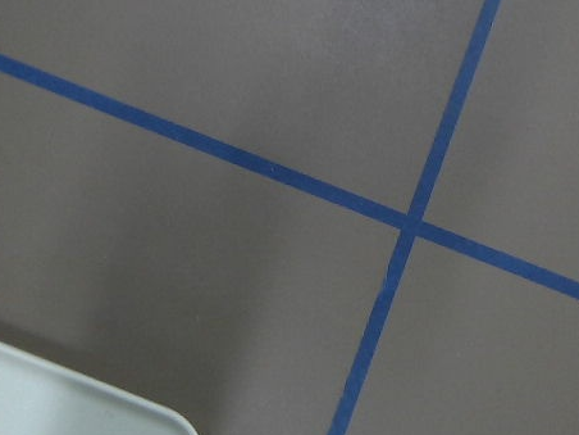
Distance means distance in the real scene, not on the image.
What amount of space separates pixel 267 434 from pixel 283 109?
0.193m

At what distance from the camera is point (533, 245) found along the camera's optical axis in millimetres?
359

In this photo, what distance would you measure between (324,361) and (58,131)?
21.2cm

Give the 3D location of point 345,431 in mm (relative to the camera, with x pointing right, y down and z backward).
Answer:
(33, 125, -353)

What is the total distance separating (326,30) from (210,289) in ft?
0.575

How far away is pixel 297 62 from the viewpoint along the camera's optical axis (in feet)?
1.197

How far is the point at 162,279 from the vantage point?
14.09 inches

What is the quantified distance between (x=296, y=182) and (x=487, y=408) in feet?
0.577

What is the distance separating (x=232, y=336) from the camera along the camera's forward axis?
356mm

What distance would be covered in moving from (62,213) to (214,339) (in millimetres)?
118

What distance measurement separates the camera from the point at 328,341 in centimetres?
35.6

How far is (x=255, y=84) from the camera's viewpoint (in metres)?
0.364

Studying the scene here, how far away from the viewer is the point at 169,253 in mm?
359

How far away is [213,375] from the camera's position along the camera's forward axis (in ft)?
1.165

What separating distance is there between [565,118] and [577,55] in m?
0.042

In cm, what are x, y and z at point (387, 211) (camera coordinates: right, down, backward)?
(6.0, -0.4, -35.9)

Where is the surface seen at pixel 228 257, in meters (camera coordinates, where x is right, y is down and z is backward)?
(-0.036, 0.024, -0.359)

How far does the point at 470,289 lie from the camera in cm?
35.7
